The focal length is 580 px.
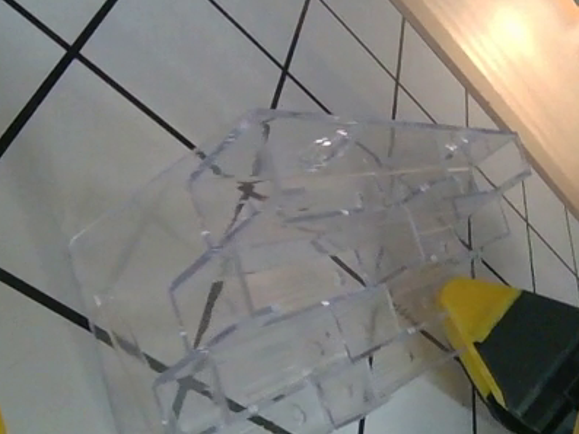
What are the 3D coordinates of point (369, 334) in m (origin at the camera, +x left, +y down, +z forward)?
(-0.042, 0.062, 0.304)

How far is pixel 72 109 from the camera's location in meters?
0.224

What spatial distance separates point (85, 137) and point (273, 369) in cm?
12.3

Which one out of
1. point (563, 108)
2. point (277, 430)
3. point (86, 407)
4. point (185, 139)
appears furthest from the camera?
point (563, 108)

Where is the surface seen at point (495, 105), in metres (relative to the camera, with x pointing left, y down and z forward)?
(-0.212, -0.115, 0.596)

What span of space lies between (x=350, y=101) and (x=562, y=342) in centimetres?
20.1

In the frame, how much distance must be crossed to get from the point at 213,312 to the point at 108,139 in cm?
8.2

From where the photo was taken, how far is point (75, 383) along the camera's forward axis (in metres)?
0.185

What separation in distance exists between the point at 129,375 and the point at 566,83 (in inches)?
21.19

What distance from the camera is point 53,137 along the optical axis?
21.4cm

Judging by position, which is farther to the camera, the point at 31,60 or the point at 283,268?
the point at 283,268

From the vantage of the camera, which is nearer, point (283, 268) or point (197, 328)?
point (197, 328)

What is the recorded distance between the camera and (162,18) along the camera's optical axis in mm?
283

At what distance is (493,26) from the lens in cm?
54.7

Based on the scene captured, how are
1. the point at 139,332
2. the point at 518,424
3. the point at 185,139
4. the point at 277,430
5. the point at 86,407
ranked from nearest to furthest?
the point at 86,407 → the point at 139,332 → the point at 277,430 → the point at 185,139 → the point at 518,424

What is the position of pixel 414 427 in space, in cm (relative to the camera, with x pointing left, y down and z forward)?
(-6.6, 11.1, 30.4)

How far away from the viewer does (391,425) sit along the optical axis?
11.46 inches

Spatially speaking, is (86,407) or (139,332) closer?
(86,407)

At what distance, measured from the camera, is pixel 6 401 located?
0.168 m

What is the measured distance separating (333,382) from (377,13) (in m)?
0.325

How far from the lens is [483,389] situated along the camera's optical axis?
32.4cm

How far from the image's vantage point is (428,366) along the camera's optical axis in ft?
1.098

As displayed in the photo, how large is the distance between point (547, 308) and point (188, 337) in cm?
16.8
